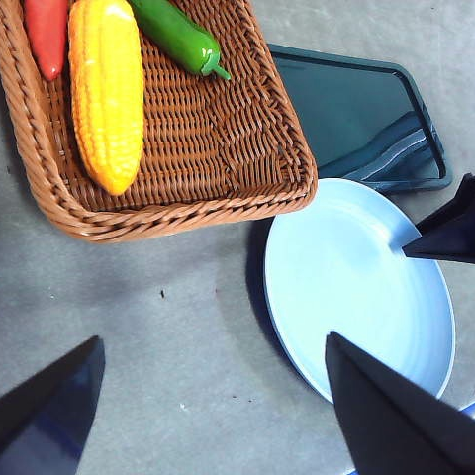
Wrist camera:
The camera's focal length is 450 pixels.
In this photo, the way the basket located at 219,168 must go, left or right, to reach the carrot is left.
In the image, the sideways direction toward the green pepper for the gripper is left.
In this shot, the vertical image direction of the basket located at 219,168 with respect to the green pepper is down.
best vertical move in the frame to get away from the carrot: down
